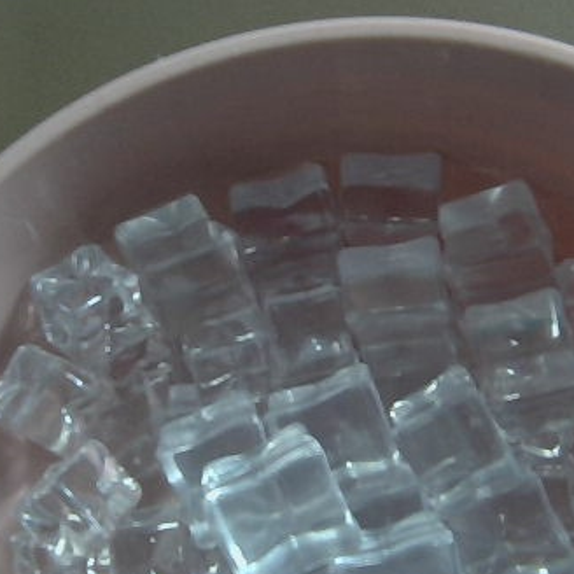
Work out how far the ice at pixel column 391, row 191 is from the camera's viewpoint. The distance between the lens and the ice at pixel column 391, row 191 is 18.3 centimeters.
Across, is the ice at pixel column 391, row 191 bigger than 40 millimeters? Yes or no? no
